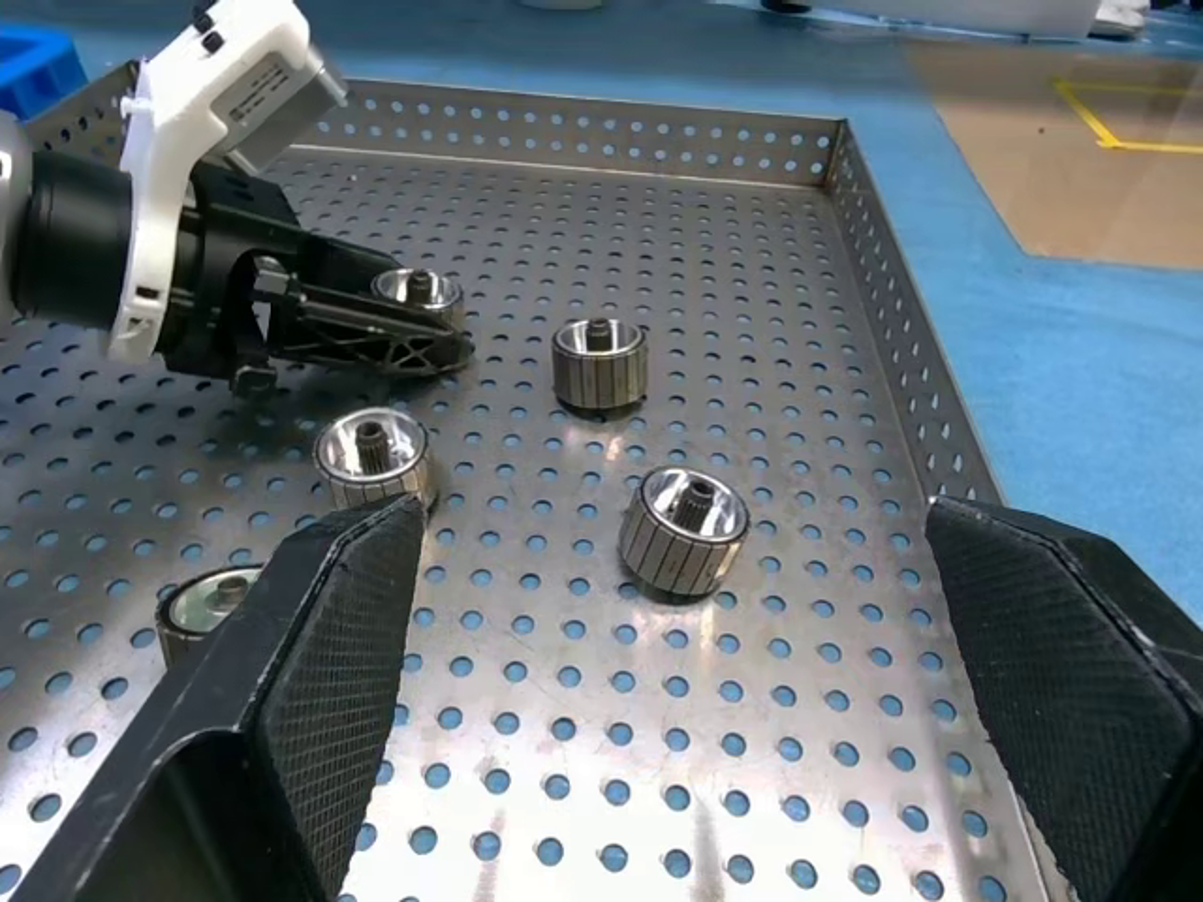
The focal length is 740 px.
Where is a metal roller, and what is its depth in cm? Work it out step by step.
Location: (683, 534)
Edge pixels: (654, 586), (709, 475)
Apparent size = √((709 − 654)² + (586 − 475)²) = 124 px
True size ≈ 3.7 cm
Distance from the camera = focal length × true size ÷ apparent size = 740 × 3.7 ÷ 124 = 22.1 cm
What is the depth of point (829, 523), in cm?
25.0
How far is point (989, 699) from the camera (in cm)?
8.6
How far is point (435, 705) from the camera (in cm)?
19.8
